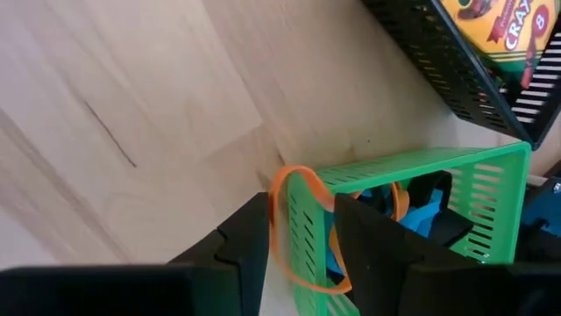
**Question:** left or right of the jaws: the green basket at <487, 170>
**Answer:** right

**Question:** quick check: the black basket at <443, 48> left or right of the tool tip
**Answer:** right

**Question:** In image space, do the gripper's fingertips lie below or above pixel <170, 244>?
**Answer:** above

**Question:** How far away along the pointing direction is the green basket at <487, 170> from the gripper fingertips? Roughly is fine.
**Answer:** roughly 8 centimetres

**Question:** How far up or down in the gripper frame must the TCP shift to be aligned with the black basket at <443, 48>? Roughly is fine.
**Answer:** 6 centimetres up

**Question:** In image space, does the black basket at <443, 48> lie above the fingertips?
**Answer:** yes

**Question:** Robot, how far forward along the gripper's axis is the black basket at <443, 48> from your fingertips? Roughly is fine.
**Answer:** roughly 6 centimetres

